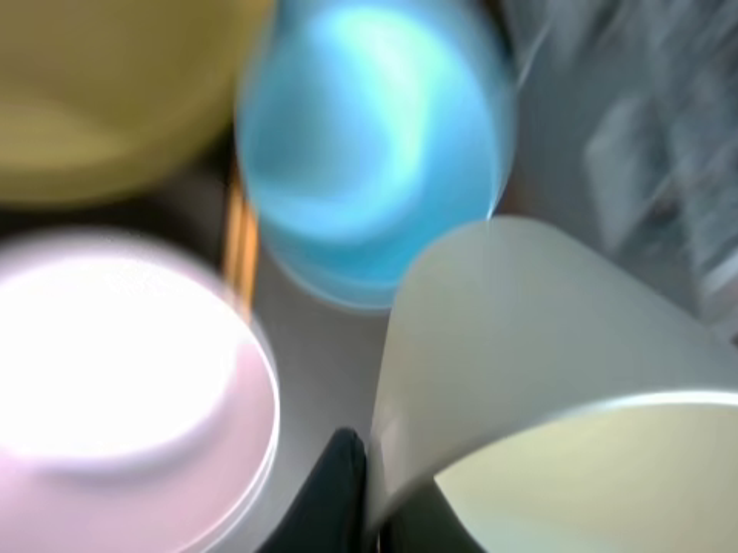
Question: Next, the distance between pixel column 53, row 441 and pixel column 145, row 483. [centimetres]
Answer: Somewhere around 4.2 centimetres.

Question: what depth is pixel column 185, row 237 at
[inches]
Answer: 8.9 inches or so.

